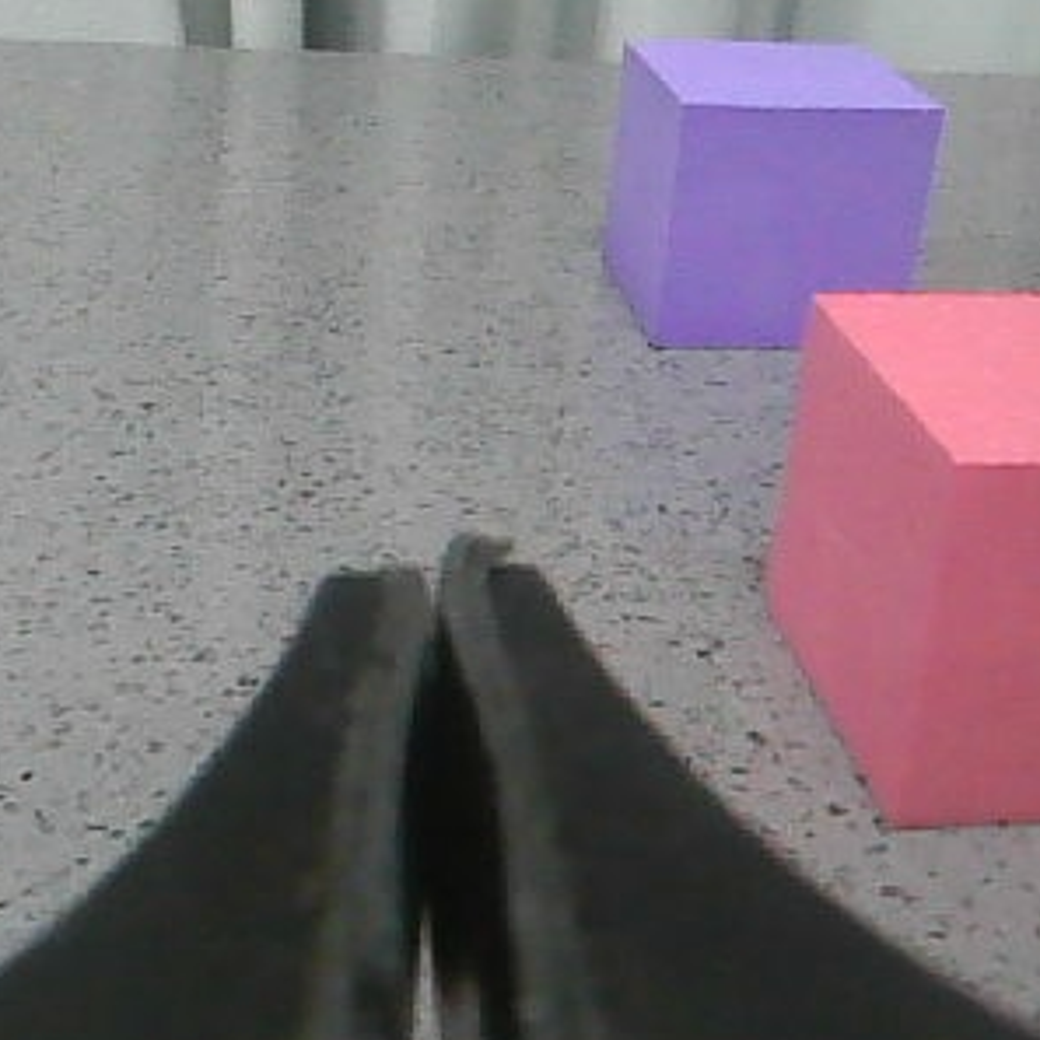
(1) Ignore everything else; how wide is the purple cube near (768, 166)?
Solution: Close to 0.081 metres.
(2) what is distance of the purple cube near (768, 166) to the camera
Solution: Depth: 0.387 metres.
